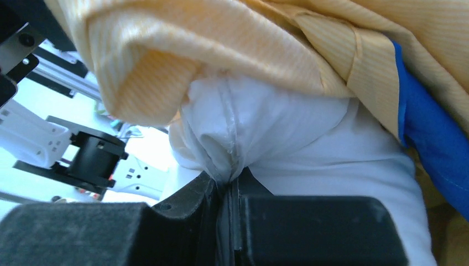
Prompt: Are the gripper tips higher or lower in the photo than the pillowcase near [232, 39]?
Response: lower

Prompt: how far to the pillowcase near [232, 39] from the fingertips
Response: 3.2 inches

